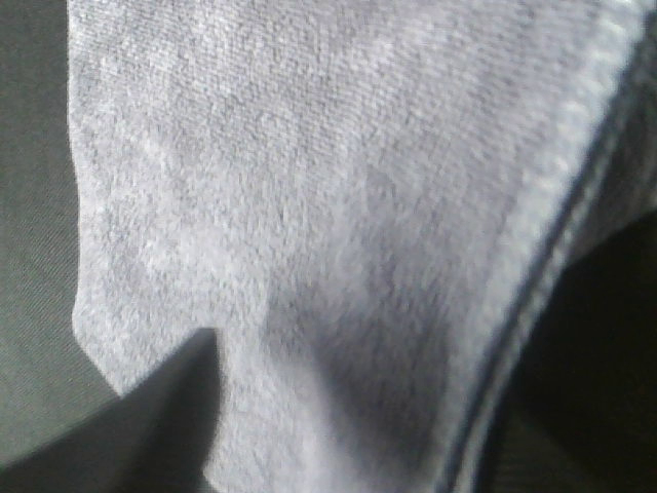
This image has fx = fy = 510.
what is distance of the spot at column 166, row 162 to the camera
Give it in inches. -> I'd estimate 5.3 inches.
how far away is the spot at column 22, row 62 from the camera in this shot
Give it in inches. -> Roughly 6.9 inches.
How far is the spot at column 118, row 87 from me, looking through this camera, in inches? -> Maybe 5.4 inches.
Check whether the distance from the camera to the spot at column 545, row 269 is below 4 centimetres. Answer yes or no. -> no
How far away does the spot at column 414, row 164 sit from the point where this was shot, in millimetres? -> Approximately 91 millimetres.
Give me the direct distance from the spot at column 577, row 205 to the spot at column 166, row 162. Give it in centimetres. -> ~9.9 centimetres
